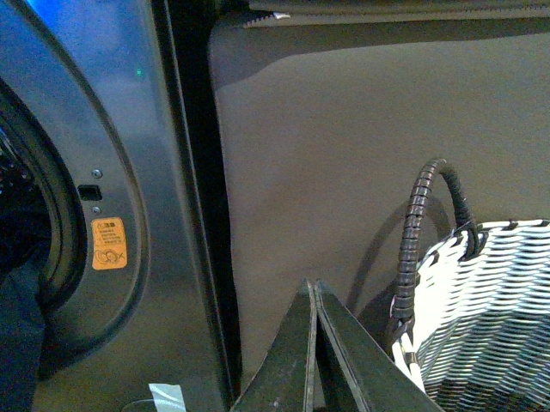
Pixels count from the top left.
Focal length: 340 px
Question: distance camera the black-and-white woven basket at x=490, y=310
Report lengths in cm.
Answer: It's 38.6 centimeters away.

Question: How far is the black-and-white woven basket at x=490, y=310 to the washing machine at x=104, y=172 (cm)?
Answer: Straight line: 43.2 centimeters.

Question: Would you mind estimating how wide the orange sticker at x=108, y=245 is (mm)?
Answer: Approximately 36 millimeters.

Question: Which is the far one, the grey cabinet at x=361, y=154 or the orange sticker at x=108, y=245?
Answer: The orange sticker.

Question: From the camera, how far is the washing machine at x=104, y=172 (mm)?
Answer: Looks like 303 millimeters.

